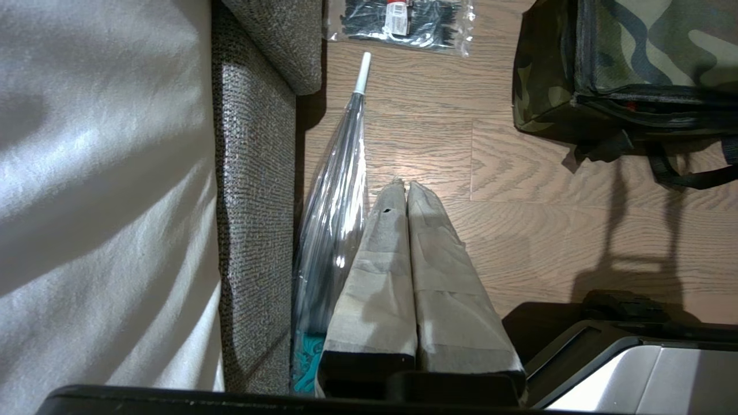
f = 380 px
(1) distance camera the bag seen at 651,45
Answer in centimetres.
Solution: 41.9cm
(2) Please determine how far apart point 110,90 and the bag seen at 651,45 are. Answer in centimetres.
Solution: 52.7cm
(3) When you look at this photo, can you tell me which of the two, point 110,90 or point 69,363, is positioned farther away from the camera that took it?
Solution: point 110,90
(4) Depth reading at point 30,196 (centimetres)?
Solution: 12.6cm
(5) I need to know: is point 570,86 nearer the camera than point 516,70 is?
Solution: yep
